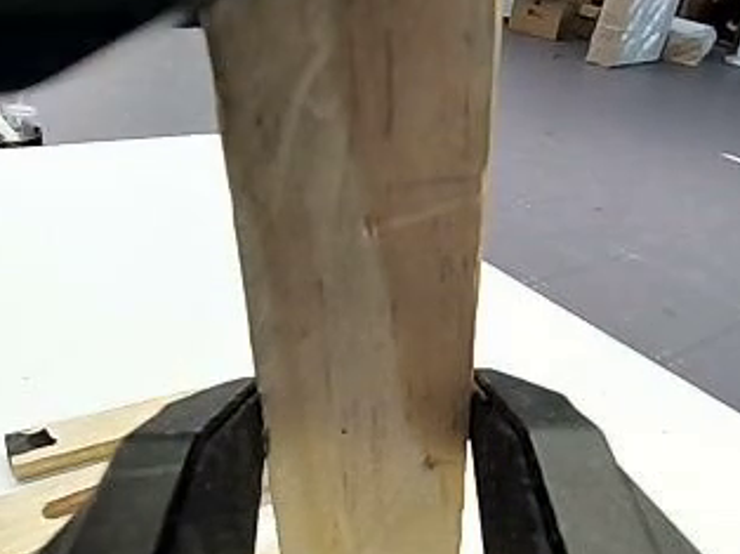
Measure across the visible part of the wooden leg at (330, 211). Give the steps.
Real size ≈ 3.0 cm
Endpoints: (234, 208), (479, 218)
Apparent size = √((479 − 234)² + (218 − 208)²) = 245 px
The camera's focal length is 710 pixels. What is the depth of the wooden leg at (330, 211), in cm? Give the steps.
Depth = focal length × real size ÷ apparent size = 710 × 3.0 ÷ 245 = 8.7 cm
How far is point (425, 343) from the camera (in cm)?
9.4
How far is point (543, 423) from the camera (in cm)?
8.3
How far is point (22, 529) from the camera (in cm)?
30.6
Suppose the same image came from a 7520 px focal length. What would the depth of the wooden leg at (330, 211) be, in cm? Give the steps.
Depth = focal length × real size ÷ apparent size = 7520 × 3.0 ÷ 245 = 92.1 cm
